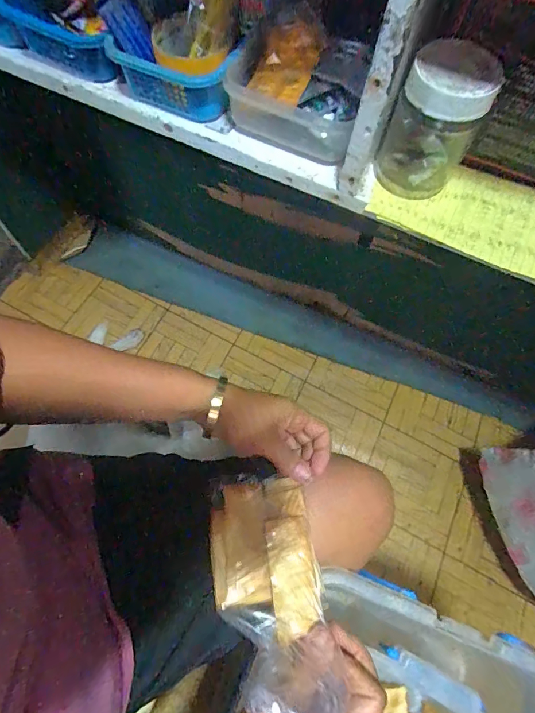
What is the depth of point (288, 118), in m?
0.355
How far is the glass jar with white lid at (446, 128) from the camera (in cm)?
34.2
